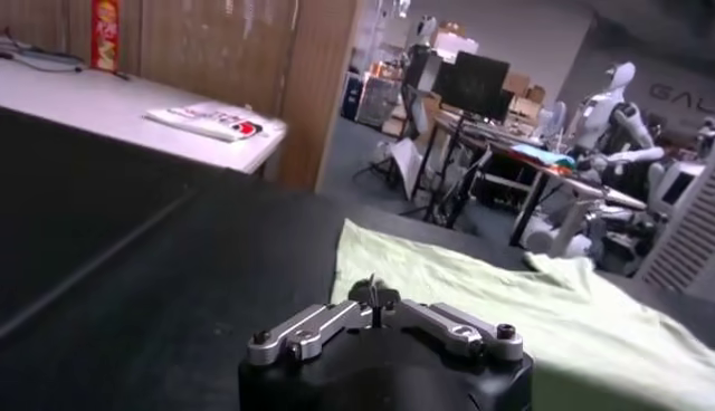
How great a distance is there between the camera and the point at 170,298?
0.324 meters

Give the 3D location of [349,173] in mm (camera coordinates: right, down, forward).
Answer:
(-88, -328, 3626)

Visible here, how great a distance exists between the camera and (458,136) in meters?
2.368

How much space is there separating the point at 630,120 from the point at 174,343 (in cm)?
299.9

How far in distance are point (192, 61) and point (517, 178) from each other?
3581mm

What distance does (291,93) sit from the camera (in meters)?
1.329

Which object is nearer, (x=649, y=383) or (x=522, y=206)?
(x=649, y=383)

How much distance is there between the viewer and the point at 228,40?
50.52 inches

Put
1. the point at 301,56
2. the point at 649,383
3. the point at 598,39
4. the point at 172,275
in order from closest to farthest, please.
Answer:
the point at 172,275 → the point at 649,383 → the point at 301,56 → the point at 598,39

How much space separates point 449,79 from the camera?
88.60 inches

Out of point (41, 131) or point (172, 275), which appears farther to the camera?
point (41, 131)

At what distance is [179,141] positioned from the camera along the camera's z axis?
720 mm

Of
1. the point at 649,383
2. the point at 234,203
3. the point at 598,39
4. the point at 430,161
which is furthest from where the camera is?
the point at 598,39

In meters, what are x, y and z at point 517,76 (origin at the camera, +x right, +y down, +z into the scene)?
(2.954, -2.410, 6.752)

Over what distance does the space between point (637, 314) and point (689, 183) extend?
5.316ft

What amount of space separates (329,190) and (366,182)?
1.858ft

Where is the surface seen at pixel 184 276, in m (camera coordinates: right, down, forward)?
(-0.170, 0.068, 0.358)

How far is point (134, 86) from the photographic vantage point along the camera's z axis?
3.283ft

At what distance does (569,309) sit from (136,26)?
1450 millimetres

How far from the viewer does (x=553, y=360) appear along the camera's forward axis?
0.390 meters

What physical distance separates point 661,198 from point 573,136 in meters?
1.114

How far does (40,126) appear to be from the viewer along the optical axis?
0.580 metres

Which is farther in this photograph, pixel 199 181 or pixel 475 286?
pixel 199 181
